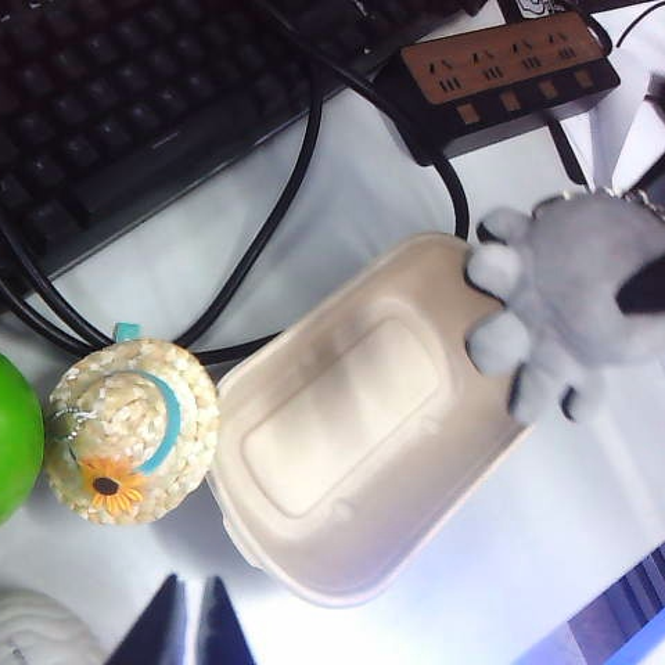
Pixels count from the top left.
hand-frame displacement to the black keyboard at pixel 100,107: left 2.6 inches / up 1.1 inches / forward 9.8 inches
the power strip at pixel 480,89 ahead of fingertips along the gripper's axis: 15.0 inches
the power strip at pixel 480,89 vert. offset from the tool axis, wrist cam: up 0.7 inches
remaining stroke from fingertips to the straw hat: 4.9 inches
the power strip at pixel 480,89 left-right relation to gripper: right
